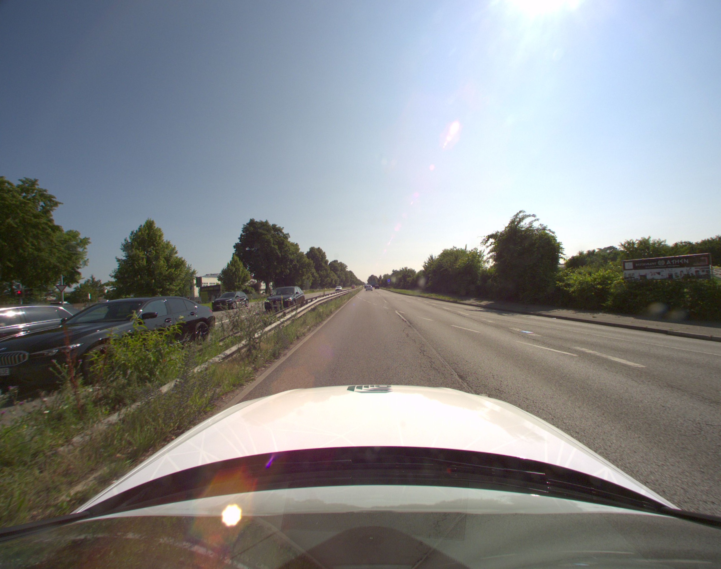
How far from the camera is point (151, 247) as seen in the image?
1204 inches

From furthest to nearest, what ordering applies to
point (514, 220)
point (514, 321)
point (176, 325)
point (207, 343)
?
point (514, 220), point (514, 321), point (207, 343), point (176, 325)

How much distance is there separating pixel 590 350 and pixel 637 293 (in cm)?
1004

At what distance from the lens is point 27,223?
75.2ft

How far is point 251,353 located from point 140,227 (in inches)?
1453

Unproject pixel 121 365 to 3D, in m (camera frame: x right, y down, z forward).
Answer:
(-3.16, 1.06, 3.50)

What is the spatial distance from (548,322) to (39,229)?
38.1 m

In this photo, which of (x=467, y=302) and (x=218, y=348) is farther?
(x=467, y=302)

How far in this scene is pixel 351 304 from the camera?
20793 millimetres

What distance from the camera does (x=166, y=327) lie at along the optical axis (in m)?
3.86

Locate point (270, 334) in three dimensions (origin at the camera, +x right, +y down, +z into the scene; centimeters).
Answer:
(-242, 130, 687)

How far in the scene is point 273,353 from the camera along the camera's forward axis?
18.1 ft

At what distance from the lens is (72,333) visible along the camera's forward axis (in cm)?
298

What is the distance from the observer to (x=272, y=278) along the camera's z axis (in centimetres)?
7100

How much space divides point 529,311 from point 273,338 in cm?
1476

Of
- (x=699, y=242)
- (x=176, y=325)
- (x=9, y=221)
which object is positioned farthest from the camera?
(x=699, y=242)

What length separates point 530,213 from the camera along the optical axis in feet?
64.1

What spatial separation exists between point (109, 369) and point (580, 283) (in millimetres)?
19509

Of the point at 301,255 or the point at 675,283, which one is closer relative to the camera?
the point at 675,283

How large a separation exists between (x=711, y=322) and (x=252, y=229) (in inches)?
2388

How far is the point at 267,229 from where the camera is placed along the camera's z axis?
56.9 meters

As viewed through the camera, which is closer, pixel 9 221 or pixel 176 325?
pixel 176 325

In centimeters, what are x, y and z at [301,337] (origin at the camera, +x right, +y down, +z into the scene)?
(-184, 154, 772)
